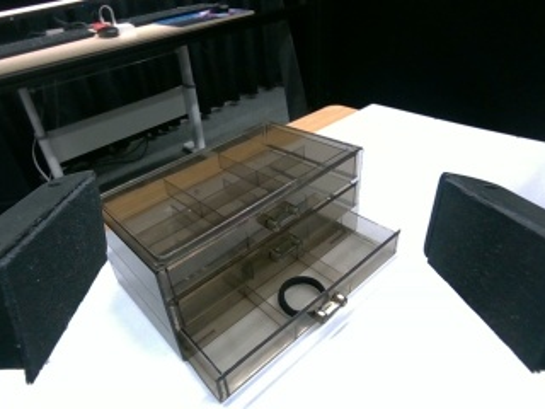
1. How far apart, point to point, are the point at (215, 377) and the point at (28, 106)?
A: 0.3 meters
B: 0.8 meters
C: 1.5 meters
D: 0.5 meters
C: 1.5 meters
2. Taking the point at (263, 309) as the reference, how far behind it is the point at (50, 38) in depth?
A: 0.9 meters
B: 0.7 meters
A: 0.9 meters
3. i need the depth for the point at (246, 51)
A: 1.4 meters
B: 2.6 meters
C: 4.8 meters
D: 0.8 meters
B: 2.6 meters
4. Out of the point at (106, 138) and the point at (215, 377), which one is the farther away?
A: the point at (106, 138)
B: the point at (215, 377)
A: the point at (106, 138)
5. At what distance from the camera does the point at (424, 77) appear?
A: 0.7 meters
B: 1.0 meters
B: 1.0 meters
